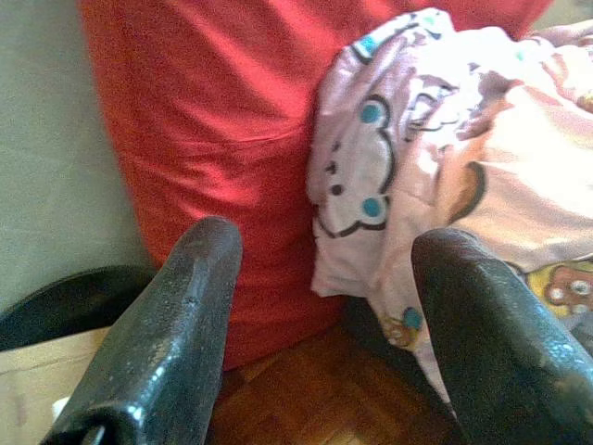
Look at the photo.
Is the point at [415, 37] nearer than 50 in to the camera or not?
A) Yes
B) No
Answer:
A)
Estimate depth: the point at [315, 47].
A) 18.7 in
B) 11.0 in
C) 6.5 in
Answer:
A)
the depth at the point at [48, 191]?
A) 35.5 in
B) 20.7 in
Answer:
B)
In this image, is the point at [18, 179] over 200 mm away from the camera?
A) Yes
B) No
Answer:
A)
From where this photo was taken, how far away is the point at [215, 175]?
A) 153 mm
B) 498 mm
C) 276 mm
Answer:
B)
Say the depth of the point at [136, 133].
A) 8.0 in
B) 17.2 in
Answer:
B)
